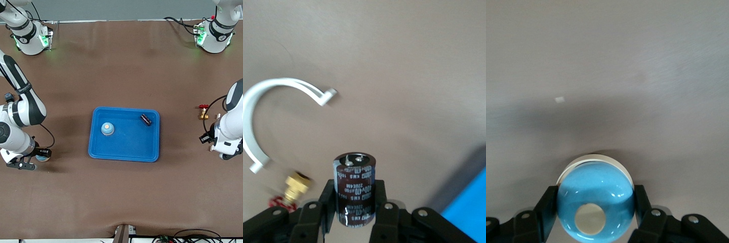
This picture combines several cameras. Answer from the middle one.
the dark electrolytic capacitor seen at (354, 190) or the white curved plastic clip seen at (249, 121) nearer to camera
Going with the dark electrolytic capacitor.
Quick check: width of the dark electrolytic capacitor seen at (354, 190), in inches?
I'd put it at 1.1 inches.
